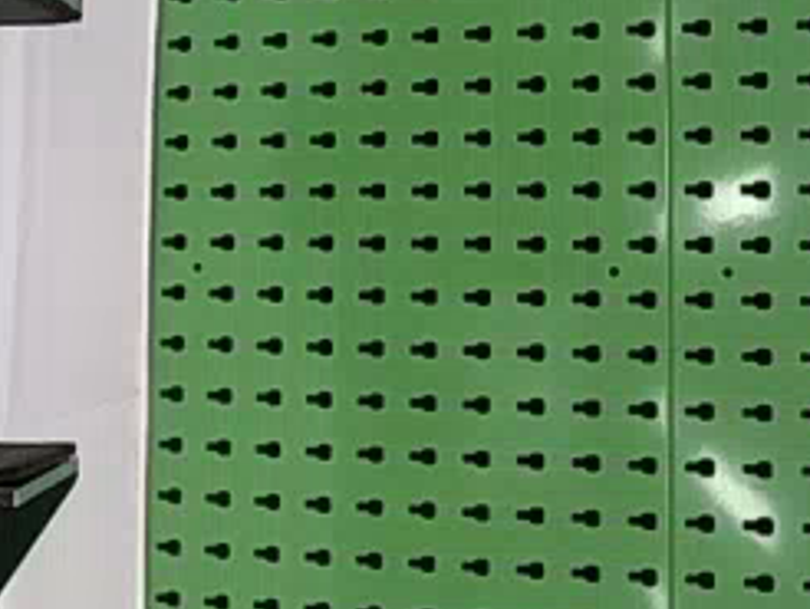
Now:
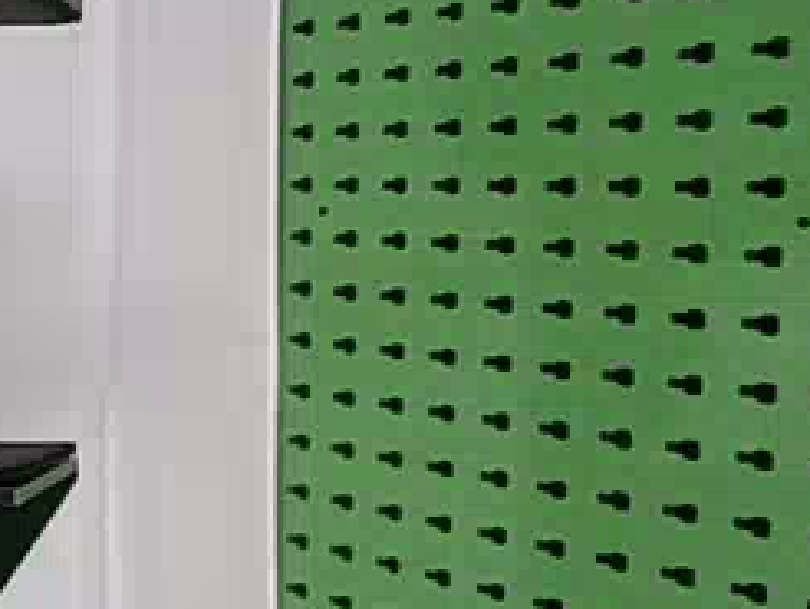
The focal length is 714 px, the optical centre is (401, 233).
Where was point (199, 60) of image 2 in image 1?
[88, 121]
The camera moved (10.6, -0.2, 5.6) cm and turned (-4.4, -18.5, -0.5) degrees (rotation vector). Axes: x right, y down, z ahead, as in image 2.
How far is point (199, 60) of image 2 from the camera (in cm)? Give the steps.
Same point in image 1: (88, 121)
Lens distortion: small
With the camera's turn undone = (88, 121) rotated by (4.4, 18.5, 0.5) degrees = (335, 73)
Shift in x = 335 − 199 = 136 px
Pixels from centre = 335 − 401 = -66 px
Depth = (focal length × move right − pixels from centre × move ahead) / shift = (714 × 10.6 − (-66) × 5.6) / 136 = (7568.4 − (-369.6)) / 136 = 7938 / 136 = 58.4 cm
